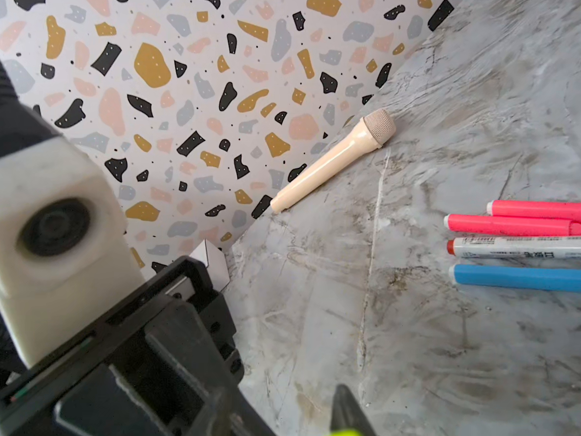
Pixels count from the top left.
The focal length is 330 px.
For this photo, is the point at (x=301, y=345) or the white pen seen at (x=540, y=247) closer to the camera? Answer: The nearer one is the white pen seen at (x=540, y=247).
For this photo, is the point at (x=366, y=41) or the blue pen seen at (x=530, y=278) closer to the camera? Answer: The nearer one is the blue pen seen at (x=530, y=278).
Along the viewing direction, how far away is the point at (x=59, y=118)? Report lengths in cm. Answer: It's 55 centimetres away.
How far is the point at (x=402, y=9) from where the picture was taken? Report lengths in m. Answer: The point at (x=402, y=9) sits about 0.63 metres away.
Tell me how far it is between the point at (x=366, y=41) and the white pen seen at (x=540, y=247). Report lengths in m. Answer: Straight line: 0.51 metres.
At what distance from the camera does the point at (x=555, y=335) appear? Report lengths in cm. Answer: Roughly 23 centimetres from the viewpoint.
